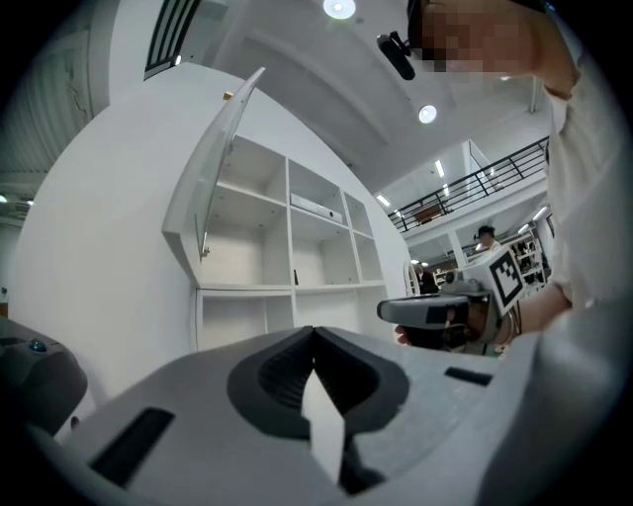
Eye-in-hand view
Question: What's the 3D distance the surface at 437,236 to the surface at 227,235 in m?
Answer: About 4.81 m.

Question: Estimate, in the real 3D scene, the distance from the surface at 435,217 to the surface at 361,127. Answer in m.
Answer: Around 3.71 m.

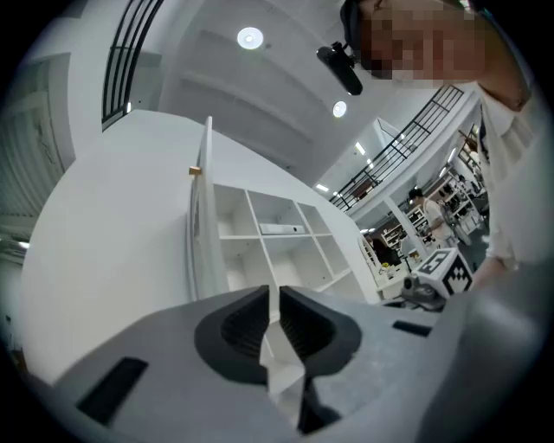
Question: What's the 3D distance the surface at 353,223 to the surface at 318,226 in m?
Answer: About 1.94 m.

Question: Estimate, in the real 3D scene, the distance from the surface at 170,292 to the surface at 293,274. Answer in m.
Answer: Around 0.72 m.

